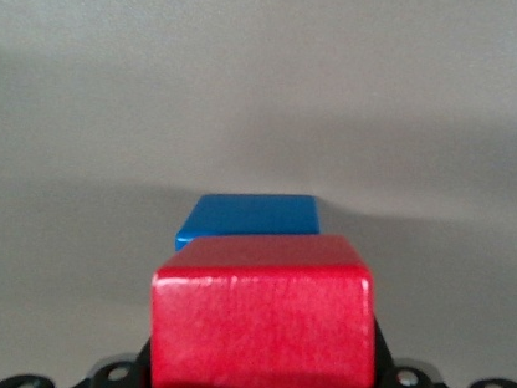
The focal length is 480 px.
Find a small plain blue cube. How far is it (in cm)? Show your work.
Pixel: (249, 217)
Edges: (184, 223), (317, 207)
Apparent size = √((317 − 184)² + (223 − 207)²) = 134 px
Physical size ≈ 5.2 cm
Depth = focal length × physical size ÷ apparent size = 480 × 5.2 ÷ 134 = 18.6 cm
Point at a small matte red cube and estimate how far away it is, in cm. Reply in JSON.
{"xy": [262, 337], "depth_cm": 11.4}
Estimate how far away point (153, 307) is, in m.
0.113
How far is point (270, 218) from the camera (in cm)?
17.7
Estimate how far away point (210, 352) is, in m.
0.113
